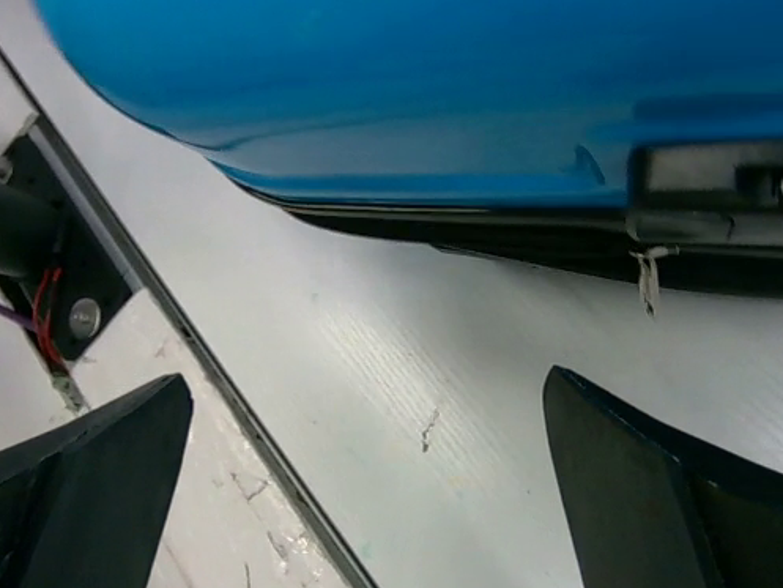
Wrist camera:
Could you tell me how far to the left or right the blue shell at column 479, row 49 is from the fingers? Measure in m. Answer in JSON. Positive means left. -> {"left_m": -0.022}
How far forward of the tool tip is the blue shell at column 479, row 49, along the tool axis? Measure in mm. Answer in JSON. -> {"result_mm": 28}
